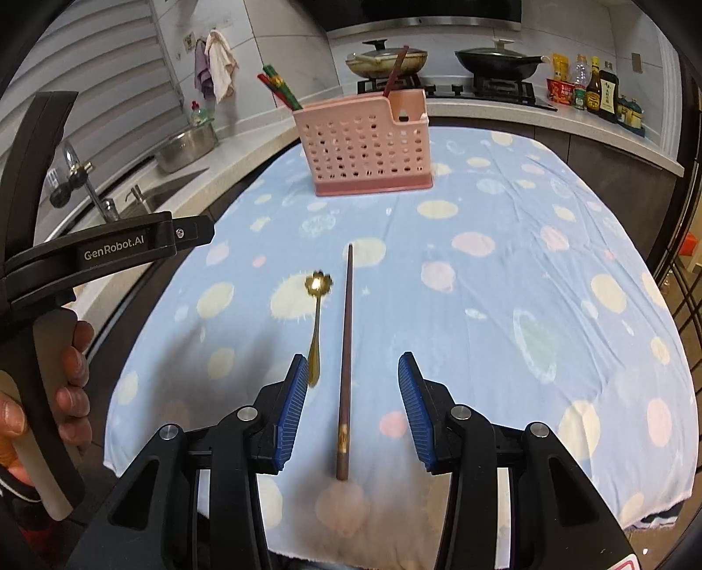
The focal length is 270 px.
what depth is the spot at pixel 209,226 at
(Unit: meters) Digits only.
0.150
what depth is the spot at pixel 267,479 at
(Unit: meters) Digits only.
0.156
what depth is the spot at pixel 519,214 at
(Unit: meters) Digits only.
0.295
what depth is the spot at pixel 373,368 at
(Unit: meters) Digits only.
0.205
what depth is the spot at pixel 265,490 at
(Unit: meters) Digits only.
0.149
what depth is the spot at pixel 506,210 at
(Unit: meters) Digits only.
0.306
